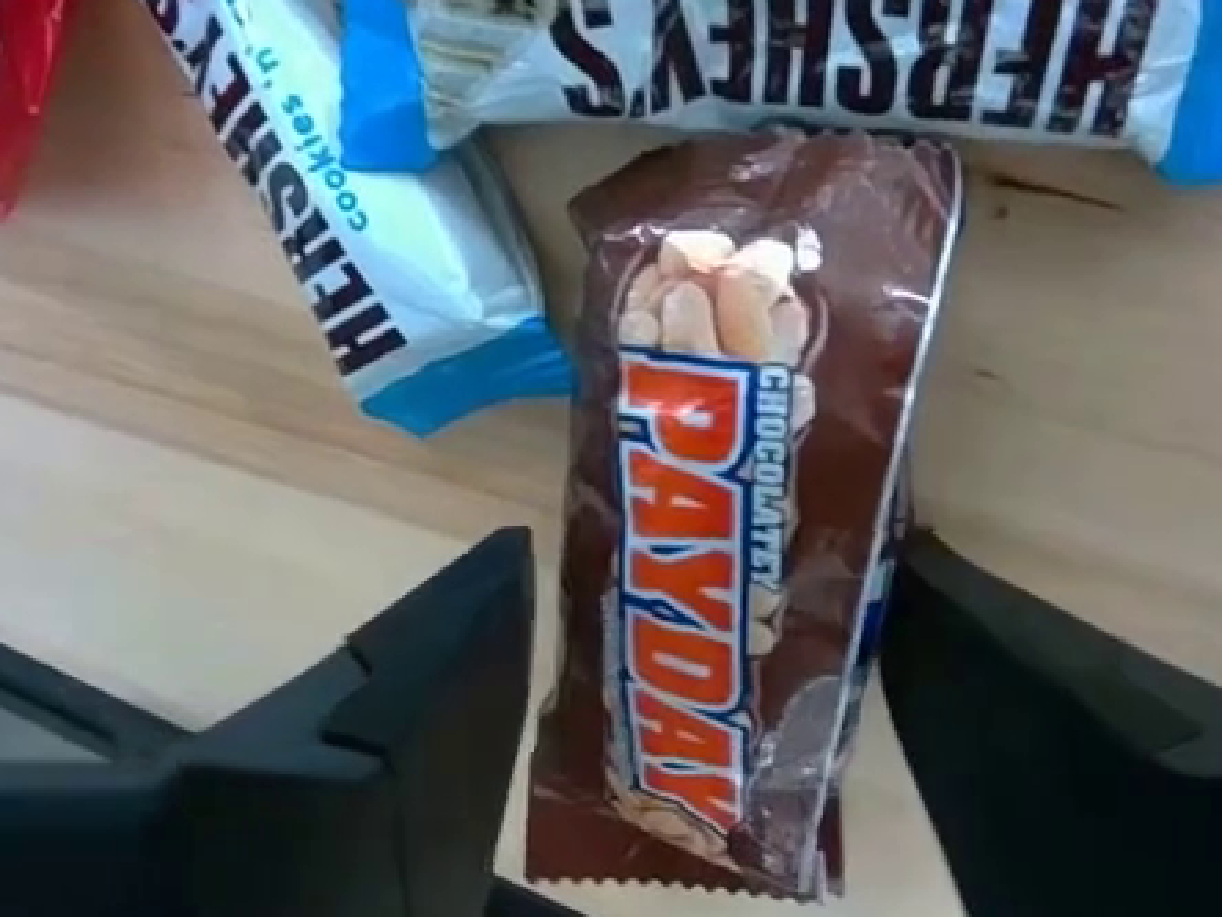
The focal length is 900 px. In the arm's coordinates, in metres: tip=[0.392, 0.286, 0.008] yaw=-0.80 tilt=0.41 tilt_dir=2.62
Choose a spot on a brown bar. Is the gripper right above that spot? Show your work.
Brown bar: pixel (725, 513)
Where the gripper would land: (724, 576)
Gap right in the picture ≈ 0.004 m
Gap up in the picture ≈ 0.020 m
Picture right, in the arm's axes = (cos(yaw), sin(yaw)) = (cos(-0.80), sin(-0.80)) = (0.697, -0.717)
Picture up, in the arm's axes = (-sin(yaw), cos(yaw)) = (0.717, 0.697)
Move = gap right × picture right + gap up × picture up = 0.004 × (0.697, -0.717) + 0.020 × (0.717, 0.697) = (0.017, 0.011) m
Goal = tip + move = (0.392, 0.286) + (0.017, 0.011) = (0.409, 0.297) m
Length of the move = √(0.017² + 0.011²) = 0.02025 m
Lined up (within 0.02 m)? 0.02025 ≥ 0.02, so no
